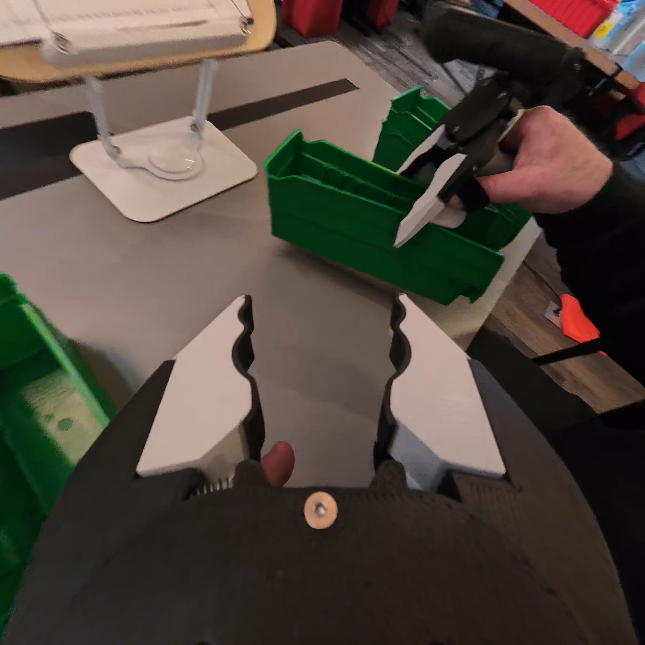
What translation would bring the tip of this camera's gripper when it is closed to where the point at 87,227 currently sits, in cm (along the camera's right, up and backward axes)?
(-30.7, 10.8, -20.1)

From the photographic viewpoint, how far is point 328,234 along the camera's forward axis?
0.345m

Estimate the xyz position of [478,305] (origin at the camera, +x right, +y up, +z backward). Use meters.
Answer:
(0.274, 0.030, -0.476)

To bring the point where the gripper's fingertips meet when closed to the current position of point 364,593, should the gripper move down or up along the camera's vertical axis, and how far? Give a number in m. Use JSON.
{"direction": "down", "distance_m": 0.056}

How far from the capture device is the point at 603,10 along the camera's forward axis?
107.6cm

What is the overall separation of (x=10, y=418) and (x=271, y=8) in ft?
1.822

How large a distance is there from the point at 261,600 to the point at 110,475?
0.137ft

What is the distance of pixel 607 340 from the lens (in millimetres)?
330

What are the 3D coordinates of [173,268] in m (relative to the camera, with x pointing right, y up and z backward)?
(-0.198, 0.071, -0.360)

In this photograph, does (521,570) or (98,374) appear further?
(98,374)

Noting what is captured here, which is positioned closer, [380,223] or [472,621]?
[472,621]

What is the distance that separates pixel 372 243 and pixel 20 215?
440 mm

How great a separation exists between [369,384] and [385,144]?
415mm

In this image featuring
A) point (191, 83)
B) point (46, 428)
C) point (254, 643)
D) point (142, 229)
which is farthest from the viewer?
point (191, 83)

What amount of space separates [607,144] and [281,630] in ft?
8.263

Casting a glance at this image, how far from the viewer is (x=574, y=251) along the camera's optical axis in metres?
0.286

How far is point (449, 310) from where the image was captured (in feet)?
1.492

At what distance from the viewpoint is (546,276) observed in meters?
1.702

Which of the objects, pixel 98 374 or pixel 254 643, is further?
pixel 98 374

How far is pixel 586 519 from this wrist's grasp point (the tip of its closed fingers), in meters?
0.124

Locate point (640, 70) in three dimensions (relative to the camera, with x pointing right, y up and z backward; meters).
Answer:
(1.412, 1.121, -1.203)

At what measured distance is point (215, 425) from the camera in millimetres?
68

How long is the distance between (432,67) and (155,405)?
12.154 feet

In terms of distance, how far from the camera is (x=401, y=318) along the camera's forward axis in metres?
0.112

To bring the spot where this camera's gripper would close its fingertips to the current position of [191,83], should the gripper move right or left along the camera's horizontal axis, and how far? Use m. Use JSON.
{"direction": "left", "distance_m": 0.254}

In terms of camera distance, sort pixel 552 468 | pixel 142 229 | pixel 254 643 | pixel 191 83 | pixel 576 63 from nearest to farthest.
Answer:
pixel 254 643
pixel 552 468
pixel 576 63
pixel 142 229
pixel 191 83

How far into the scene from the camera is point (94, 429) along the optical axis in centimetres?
26.9
